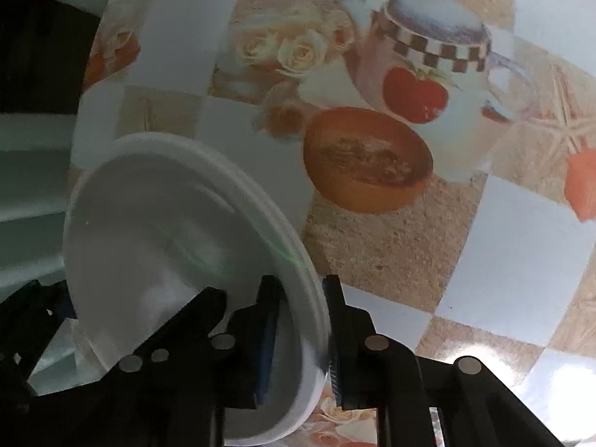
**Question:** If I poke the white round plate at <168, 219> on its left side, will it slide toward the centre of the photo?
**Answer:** yes

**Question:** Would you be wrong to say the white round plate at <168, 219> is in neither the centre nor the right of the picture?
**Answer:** no

